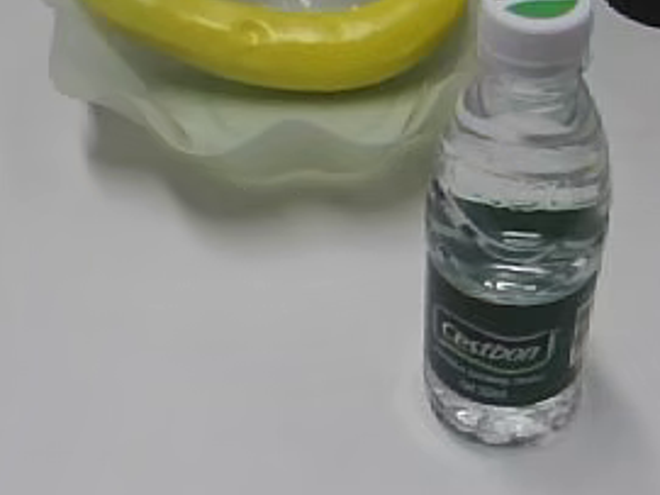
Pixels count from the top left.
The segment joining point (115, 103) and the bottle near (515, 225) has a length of 216 mm.
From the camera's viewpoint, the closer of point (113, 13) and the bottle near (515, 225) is the bottle near (515, 225).
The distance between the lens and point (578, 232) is 357 mm.
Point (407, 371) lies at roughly 452 mm from the camera.
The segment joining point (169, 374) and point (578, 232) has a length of 176 mm.
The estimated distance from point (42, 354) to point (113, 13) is 166 mm.
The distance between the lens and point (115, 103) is 508 mm.
